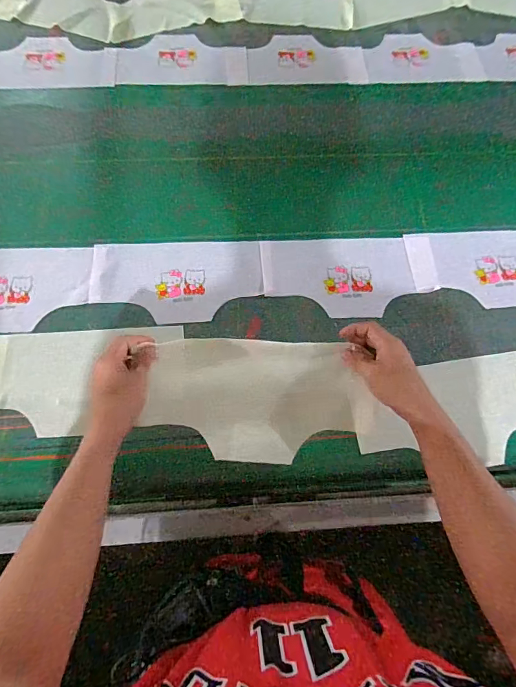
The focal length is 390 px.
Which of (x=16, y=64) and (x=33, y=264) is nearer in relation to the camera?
(x=33, y=264)

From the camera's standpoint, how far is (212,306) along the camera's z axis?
2.143 feet

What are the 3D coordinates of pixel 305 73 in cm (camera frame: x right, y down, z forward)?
(10.5, -59.9, 85.7)

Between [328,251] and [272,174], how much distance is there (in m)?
0.333

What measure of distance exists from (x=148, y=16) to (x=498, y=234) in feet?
2.974

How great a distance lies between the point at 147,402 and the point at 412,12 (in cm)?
110.7

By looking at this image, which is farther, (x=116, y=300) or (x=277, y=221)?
(x=277, y=221)

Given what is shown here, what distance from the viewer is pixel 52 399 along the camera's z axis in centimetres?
58.8

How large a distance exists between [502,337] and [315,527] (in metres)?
0.428

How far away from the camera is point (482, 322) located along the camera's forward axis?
0.649 meters

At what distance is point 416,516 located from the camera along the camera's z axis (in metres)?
0.553

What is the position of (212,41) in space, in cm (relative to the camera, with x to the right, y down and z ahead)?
(-10.4, -68.9, 87.8)

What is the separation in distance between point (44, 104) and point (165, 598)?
0.962 m

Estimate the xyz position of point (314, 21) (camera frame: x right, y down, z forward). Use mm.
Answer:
(134, -767, 918)

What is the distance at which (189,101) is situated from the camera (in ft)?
2.801

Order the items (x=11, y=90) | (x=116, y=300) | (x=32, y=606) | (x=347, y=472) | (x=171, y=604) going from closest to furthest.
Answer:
1. (x=32, y=606)
2. (x=171, y=604)
3. (x=347, y=472)
4. (x=116, y=300)
5. (x=11, y=90)

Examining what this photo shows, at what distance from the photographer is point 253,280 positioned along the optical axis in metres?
0.671

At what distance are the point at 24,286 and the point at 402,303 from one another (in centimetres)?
64.2

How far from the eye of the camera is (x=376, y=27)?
913mm

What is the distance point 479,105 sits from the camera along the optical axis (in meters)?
0.719

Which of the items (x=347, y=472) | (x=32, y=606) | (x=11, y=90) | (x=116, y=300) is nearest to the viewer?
(x=32, y=606)

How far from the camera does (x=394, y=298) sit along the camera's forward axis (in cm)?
66.1

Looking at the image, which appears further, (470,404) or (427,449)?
(470,404)
